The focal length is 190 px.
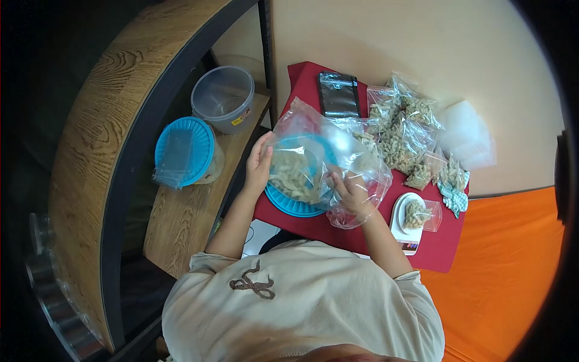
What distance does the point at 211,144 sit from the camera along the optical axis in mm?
486

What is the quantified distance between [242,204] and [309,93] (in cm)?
34.6

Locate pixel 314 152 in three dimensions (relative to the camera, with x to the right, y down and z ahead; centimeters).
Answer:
(6.1, -5.4, 39.5)

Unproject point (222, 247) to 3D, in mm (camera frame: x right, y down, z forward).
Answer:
(-138, 152, 366)

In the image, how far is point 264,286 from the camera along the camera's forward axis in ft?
0.686

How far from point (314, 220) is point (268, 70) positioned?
52.9 cm

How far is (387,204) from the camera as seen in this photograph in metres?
0.456

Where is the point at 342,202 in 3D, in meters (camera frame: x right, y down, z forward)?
(0.111, 0.049, 0.356)

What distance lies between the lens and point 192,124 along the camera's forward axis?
0.498 m

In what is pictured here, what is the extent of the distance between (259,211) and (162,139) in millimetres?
386

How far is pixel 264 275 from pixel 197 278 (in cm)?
9.4

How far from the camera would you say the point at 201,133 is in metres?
0.493

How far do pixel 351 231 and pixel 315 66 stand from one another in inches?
19.54

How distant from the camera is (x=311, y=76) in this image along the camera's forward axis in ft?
1.592

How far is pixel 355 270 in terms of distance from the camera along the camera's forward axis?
9.53 inches

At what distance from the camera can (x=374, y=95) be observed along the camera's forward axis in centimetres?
43.5

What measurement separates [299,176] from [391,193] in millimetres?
274

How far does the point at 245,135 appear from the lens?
696 millimetres
